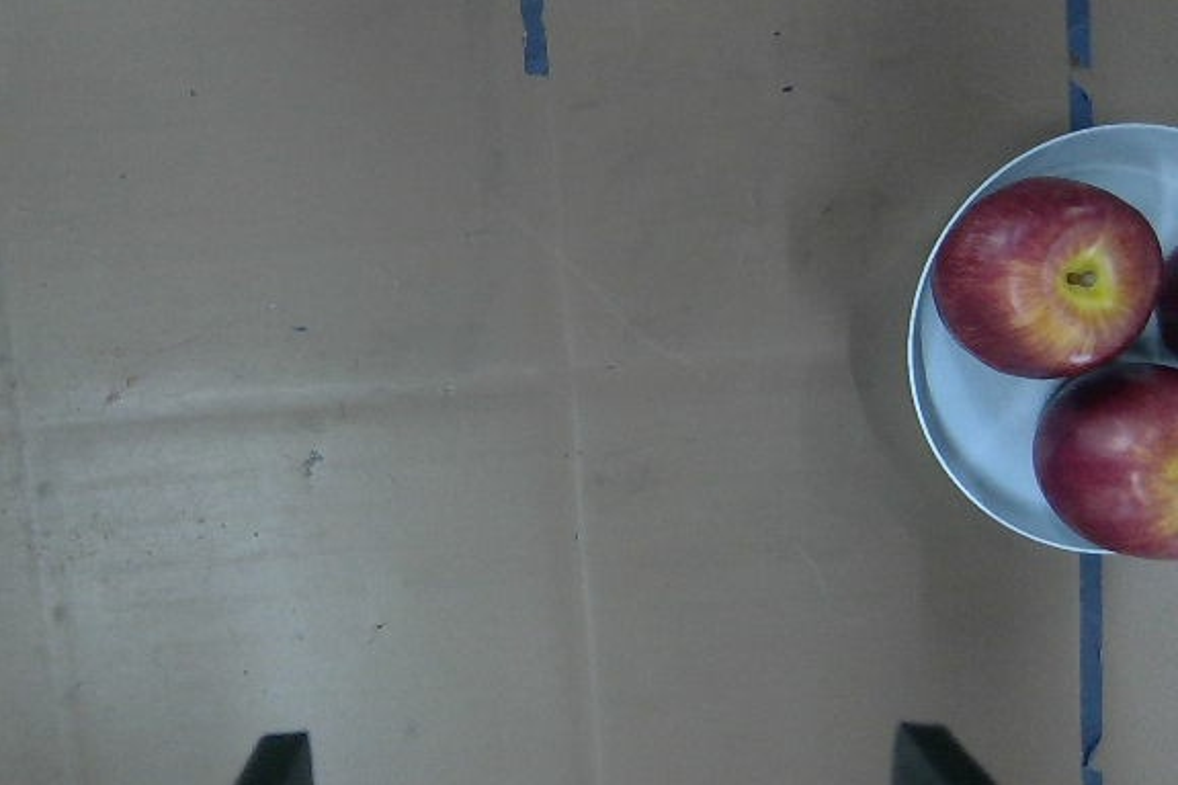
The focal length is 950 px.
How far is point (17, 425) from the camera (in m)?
0.43
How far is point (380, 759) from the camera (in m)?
0.44
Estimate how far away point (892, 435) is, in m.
0.43
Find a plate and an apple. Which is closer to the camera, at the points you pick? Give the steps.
Plate: pixel (980, 412), depth ≈ 41.6 cm
Apple: pixel (1047, 269), depth ≈ 35.0 cm
Compare the depths: 35.0 < 41.6
Closer: apple
